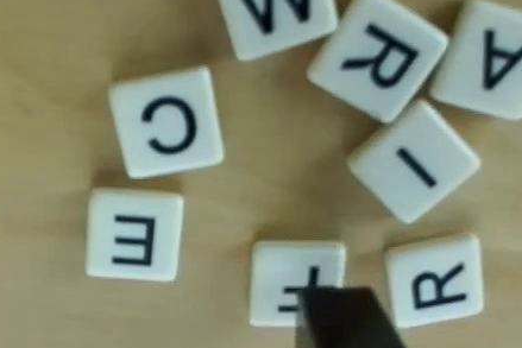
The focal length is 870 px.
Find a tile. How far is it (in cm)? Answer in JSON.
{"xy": [504, 46], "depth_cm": 15.5}
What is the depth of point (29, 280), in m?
0.18
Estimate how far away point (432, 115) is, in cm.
16.2
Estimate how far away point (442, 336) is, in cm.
19.0
